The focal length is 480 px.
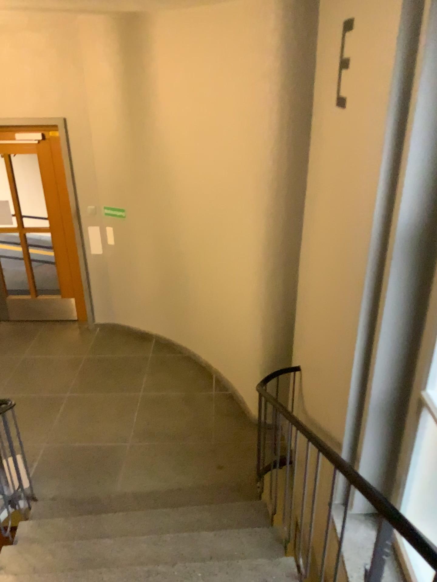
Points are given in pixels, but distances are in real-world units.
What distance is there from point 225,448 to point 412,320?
247 centimetres

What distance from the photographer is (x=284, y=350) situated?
3906 millimetres

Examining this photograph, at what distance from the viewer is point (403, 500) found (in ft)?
7.52

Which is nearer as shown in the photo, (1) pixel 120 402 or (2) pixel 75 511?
(2) pixel 75 511

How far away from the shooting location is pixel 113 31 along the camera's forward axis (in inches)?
179

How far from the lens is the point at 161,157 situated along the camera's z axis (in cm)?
465

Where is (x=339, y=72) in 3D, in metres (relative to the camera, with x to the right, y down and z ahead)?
(0.60, -1.04, 2.36)

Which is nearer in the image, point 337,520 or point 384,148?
point 384,148

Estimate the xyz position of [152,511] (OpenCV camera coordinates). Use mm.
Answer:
(-435, 1520, 3215)

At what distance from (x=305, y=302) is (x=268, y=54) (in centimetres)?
163

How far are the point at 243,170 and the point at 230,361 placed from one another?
188 centimetres

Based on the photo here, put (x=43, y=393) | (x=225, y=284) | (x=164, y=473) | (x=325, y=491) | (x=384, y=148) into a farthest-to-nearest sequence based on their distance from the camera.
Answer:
(x=43, y=393)
(x=225, y=284)
(x=164, y=473)
(x=325, y=491)
(x=384, y=148)

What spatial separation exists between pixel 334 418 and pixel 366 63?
1.73 meters

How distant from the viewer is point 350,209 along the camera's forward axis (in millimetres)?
2248

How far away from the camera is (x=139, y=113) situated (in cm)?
465

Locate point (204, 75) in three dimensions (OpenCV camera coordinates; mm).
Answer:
(-102, -1689, 3867)

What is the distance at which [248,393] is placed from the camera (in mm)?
4340

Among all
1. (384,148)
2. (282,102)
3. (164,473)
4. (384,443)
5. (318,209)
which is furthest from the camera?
(164,473)

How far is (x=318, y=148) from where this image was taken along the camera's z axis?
2.81 meters

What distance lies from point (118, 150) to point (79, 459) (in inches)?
118

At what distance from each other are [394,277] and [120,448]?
2.97 metres

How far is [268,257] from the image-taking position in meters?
3.62

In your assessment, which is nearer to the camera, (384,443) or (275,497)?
(384,443)
